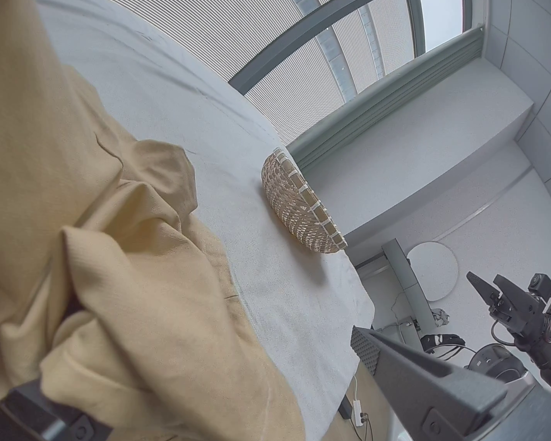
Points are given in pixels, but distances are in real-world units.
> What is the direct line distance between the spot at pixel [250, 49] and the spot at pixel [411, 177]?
1.583 m
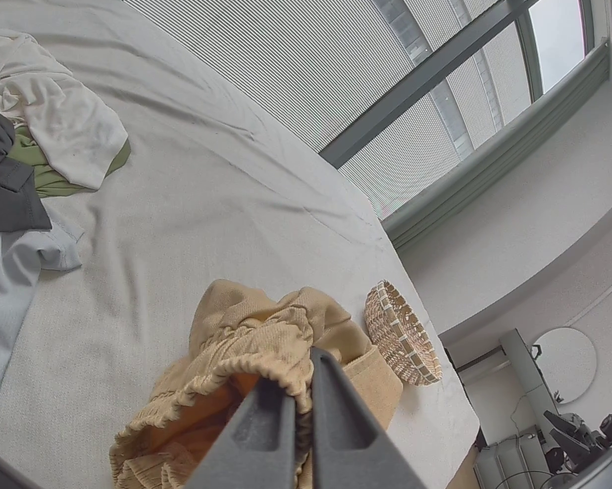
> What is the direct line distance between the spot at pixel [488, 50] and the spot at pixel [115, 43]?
1.779 m
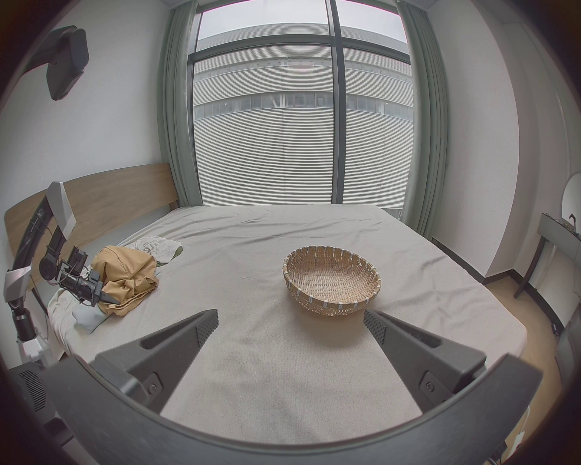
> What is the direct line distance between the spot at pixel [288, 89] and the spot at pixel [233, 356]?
1.736 m
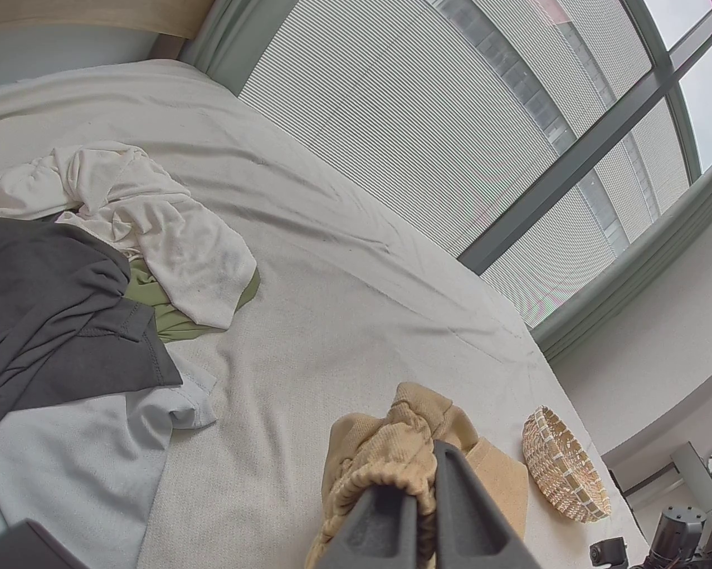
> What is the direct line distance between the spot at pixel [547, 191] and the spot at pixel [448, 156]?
0.532 m
